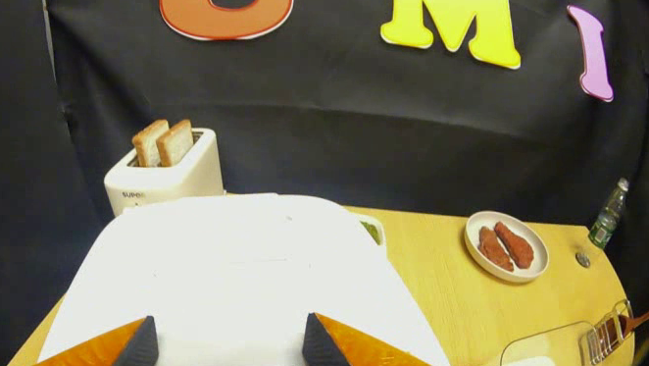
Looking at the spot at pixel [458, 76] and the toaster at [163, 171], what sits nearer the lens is the toaster at [163, 171].
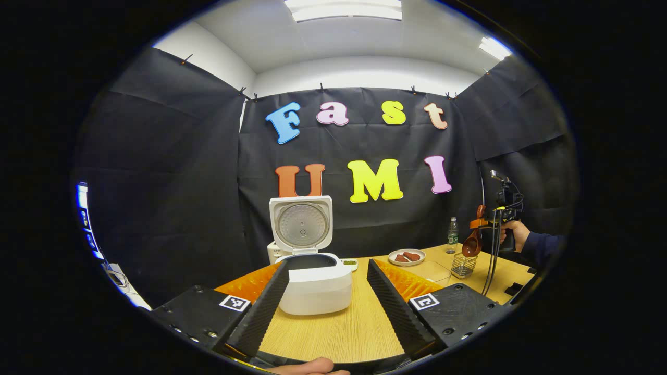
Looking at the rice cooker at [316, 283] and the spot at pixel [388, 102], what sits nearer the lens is the rice cooker at [316, 283].
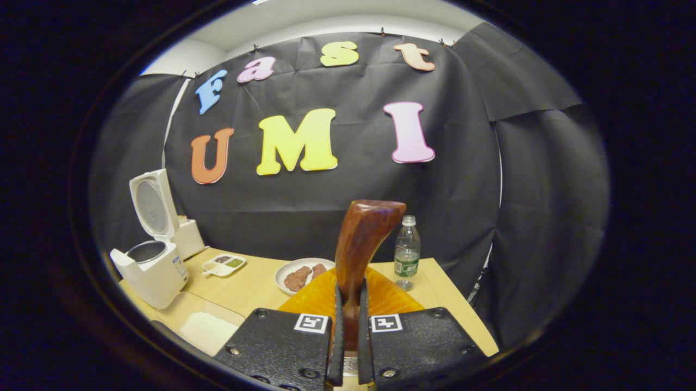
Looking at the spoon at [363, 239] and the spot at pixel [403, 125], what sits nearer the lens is the spoon at [363, 239].
